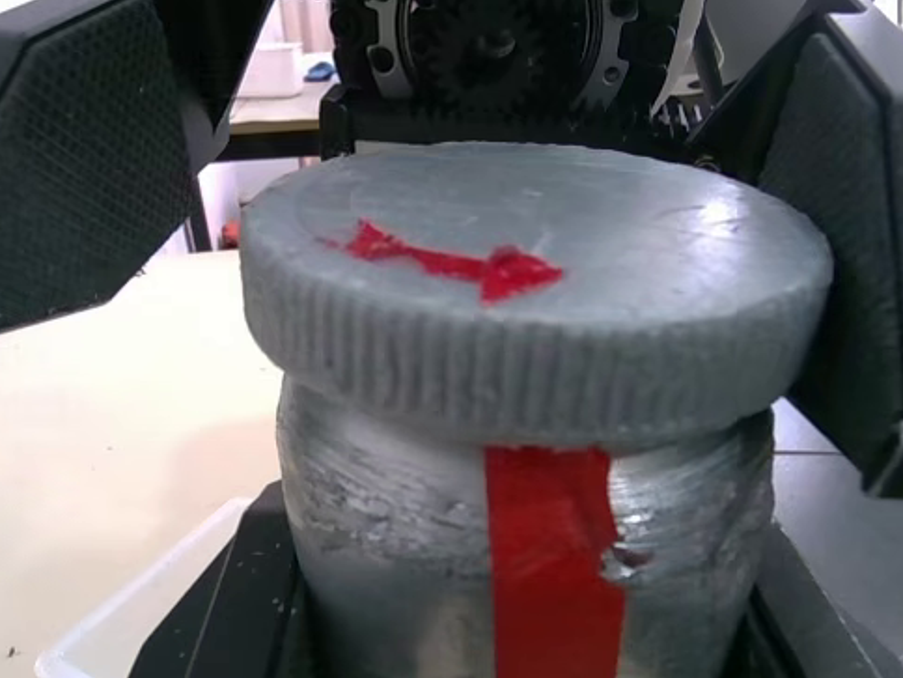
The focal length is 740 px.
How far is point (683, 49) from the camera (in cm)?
11.4
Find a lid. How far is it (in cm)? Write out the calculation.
Pixel: (538, 275)
Edge pixels: (245, 284), (821, 306)
Apparent size = √((821 − 245)² + (306 − 284)²) = 576 px
True size ≈ 4.5 cm
Distance from the camera = focal length × true size / apparent size = 740 × 4.5 / 576 = 5.8 cm
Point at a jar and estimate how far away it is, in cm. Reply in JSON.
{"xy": [534, 611], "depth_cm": 5.8}
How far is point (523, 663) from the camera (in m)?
0.060
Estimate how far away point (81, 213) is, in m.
0.071
